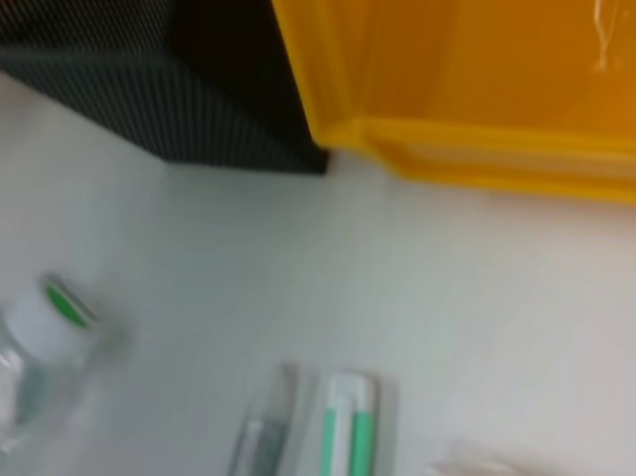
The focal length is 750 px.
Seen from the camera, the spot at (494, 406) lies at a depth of 24 centimetres.
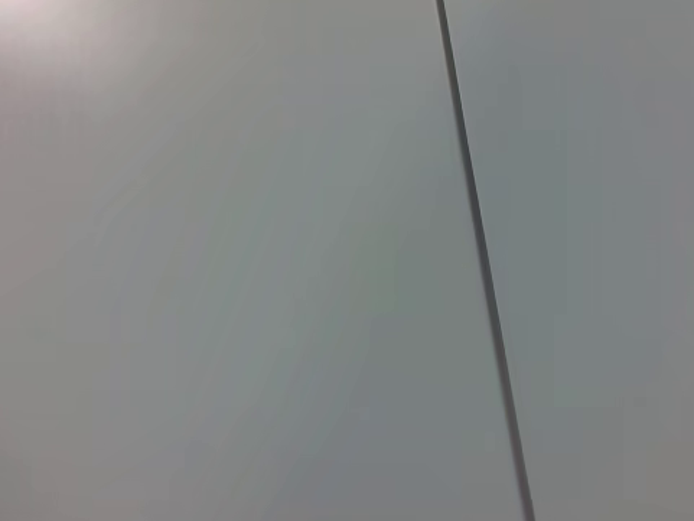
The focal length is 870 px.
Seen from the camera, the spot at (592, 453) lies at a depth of 39 centimetres.
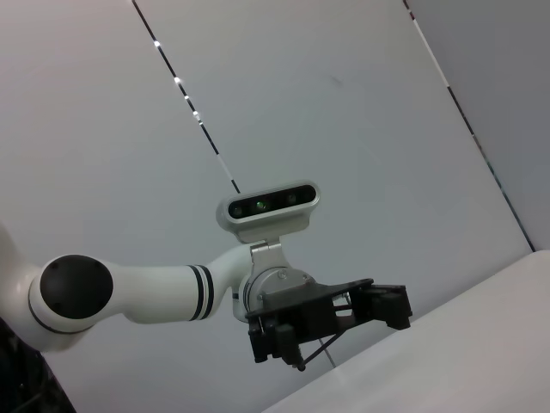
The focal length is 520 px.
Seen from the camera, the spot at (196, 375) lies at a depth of 84 centimetres.
